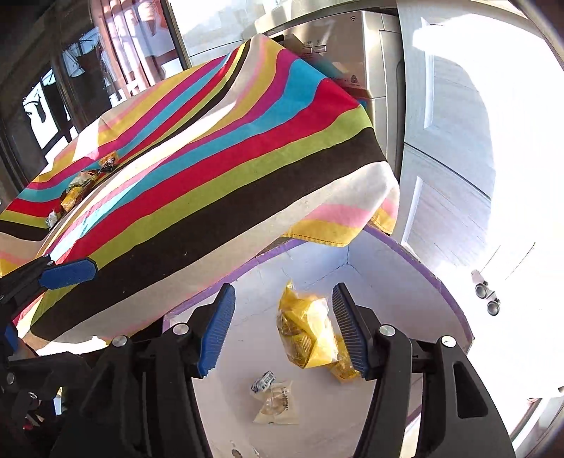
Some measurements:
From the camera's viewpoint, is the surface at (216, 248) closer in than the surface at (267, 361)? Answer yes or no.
yes
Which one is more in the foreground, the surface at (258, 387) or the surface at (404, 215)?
surface at (258, 387)
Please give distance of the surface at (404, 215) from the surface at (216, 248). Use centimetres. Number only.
36.9
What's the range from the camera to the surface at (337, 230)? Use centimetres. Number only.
25.2
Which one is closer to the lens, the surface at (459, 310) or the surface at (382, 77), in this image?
surface at (459, 310)
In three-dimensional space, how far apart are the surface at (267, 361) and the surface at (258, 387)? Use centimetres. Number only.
4.4
